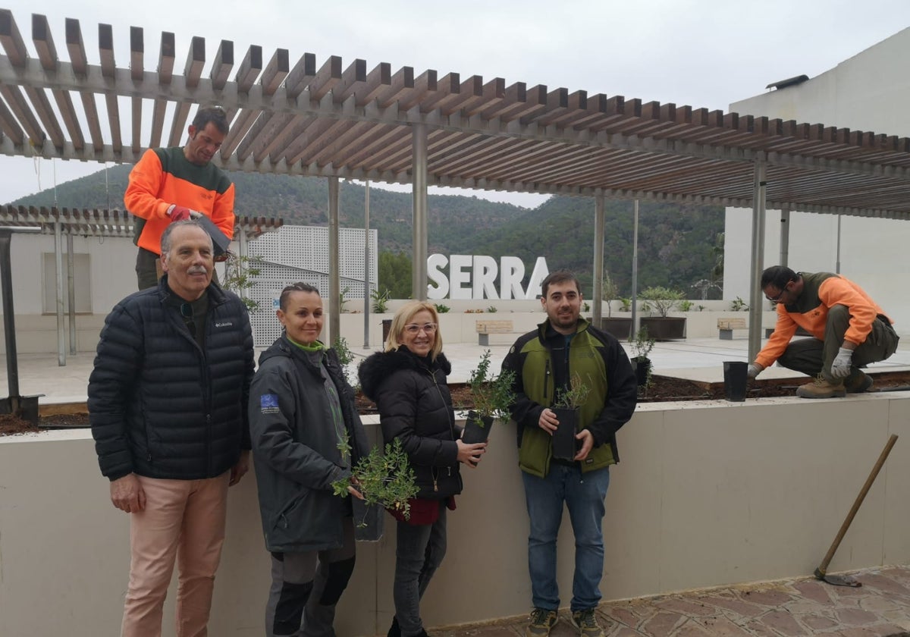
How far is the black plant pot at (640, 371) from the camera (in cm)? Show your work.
Opposite edges: (637, 356), (645, 386)
Real size ≈ 22.5 cm
Apparent size = √((645 - 637)² + (386 - 356)²) = 31 px
Focal length ≈ 650 px
Depth = focal length · real size / apparent size = 650 · 22.5 / 31 = 471.8 cm
